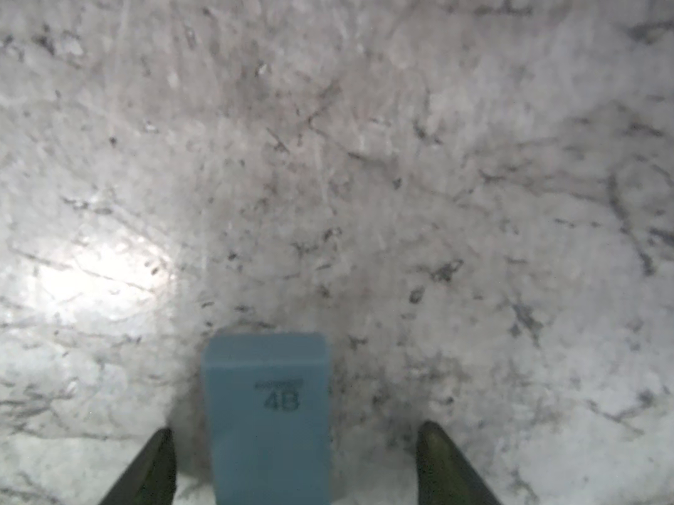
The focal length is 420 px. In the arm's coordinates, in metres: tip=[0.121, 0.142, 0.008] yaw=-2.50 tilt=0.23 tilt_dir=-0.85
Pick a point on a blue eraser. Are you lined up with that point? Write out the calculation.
Blue eraser: at (268, 441)
Where the gripper would land: (301, 454)
Offset right in the picture ≈ -0.006 m
Offset up in the picture ≈ 0.010 m
Picture right, in the arm's axes = (cos(yaw), sin(yaw)) = (cos(-2.50), sin(-2.50)) = (-0.801, -0.598)
Picture up, in the arm's axes = (-sin(yaw), cos(yaw)) = (0.598, -0.801)
Move = offset right × picture right + offset up × picture up = -0.006 × (-0.801, -0.598) + 0.010 × (0.598, -0.801) = (0.011, -0.004) m
New position = tip + move = (0.121, 0.142) + (0.011, -0.004) = (0.132, 0.138) m
Length of the move = √(0.011² + (-0.004)²) = 0.012 m
Lined up (within 0.02 m)? 0.012 < 0.02, so yes
